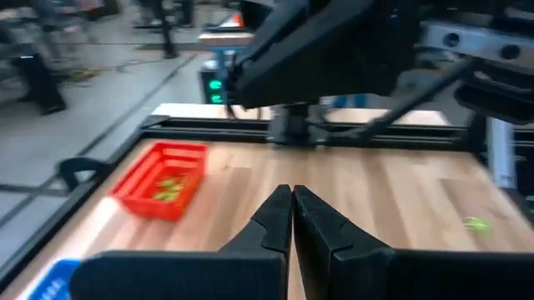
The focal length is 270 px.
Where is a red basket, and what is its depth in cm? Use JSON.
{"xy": [173, 159], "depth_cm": 53.9}
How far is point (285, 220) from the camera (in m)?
0.07
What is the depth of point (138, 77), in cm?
347.8
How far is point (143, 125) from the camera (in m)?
0.66
